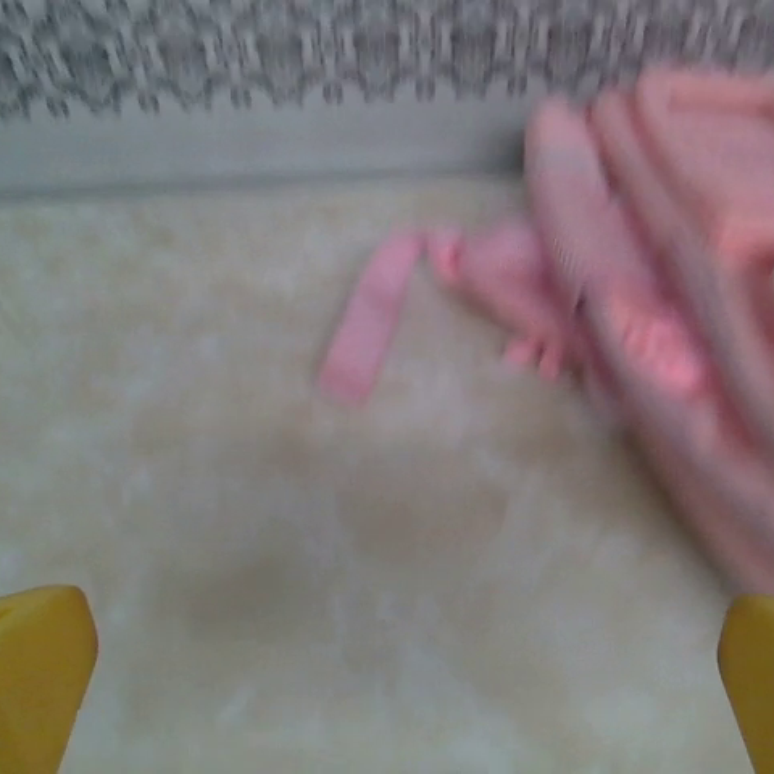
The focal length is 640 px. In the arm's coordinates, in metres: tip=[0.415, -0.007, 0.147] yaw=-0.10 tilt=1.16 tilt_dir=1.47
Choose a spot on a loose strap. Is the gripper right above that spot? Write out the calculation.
Loose strap: at (368, 318)
Where the gripper would land: below the image
Gap right in the image ≈ -0.020 m
Gap up in the image ≈ 0.212 m
Image right, in the arm's axes = (cos(yaw), sin(yaw)) = (cos(-0.10), sin(-0.10)) = (0.995, -0.100)
Image up, in the arm's axes = (-sin(yaw), cos(yaw)) = (0.100, 0.995)
Move = gap right * image right + gap up * image up = -0.020 * (0.995, -0.100) + 0.212 * (0.100, 0.995) = (0.001, 0.213) m
New position = tip + move = (0.415, -0.007) + (0.001, 0.213) = (0.416, 0.206) m
Length of the move = sqrt(0.001^2 + 0.213^2) = 0.213 m
Lined up (within 0.02 m)? 0.213 >= 0.02, so no
